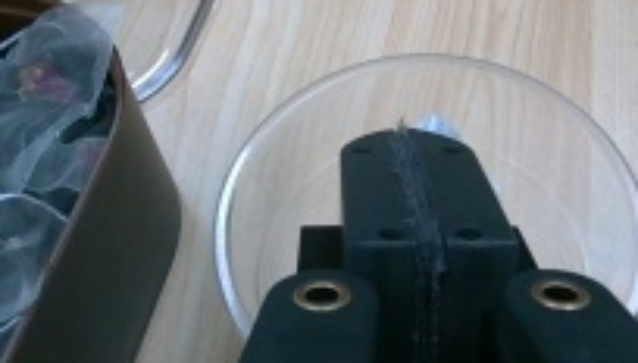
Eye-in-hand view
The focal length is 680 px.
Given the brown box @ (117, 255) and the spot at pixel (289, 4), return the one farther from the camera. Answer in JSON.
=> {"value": "spot at pixel (289, 4)"}
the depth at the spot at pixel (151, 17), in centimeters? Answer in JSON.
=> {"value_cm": 27.2}
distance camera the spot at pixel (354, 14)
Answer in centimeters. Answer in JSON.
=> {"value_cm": 26.8}
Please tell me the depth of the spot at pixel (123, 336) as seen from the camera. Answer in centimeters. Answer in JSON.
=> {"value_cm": 18.6}
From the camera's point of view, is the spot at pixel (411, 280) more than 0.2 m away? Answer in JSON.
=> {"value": false}
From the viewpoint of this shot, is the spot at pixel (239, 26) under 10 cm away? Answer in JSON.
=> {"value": false}
